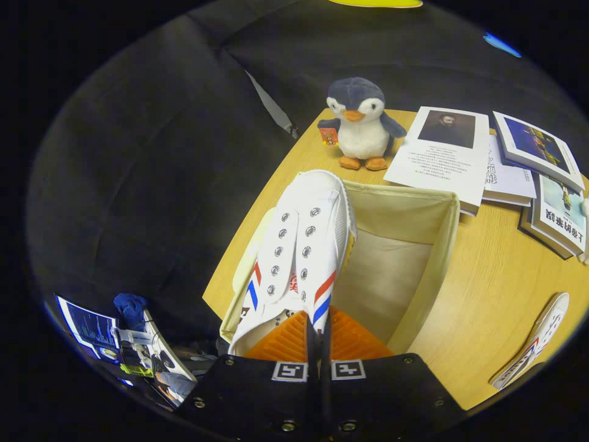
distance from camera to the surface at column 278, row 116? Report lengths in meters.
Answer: Close to 0.921 meters.
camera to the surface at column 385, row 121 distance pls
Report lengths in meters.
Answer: The surface at column 385, row 121 sits about 0.309 meters away.
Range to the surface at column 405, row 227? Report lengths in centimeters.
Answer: Maybe 26.0 centimeters.
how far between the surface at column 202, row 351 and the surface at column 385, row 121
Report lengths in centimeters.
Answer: It's about 164.5 centimeters.
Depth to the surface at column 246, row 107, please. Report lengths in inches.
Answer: I'd estimate 30.5 inches.
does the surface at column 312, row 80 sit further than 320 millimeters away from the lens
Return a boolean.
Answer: true
